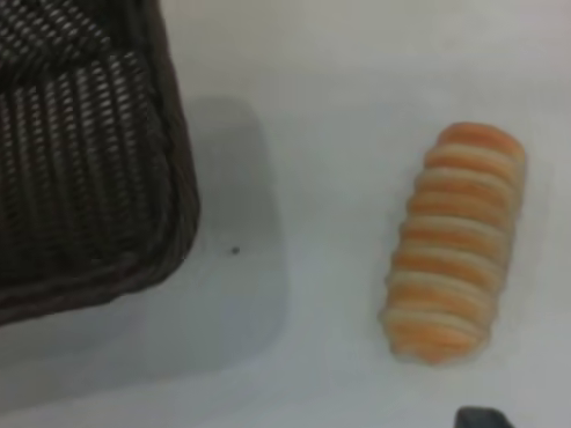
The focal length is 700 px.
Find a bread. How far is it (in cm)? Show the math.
Pixel: (456, 243)
Endpoints: (424, 361), (487, 125)
Apparent span = √((487 - 424)² + (361 - 125)²) = 244 px
Physical span ≈ 14.3 cm
Depth = focal length × physical span / apparent span = 700 × 14.3 / 244 = 41.0 cm
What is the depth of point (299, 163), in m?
0.478
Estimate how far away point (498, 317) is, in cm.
40.9
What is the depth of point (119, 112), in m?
0.461
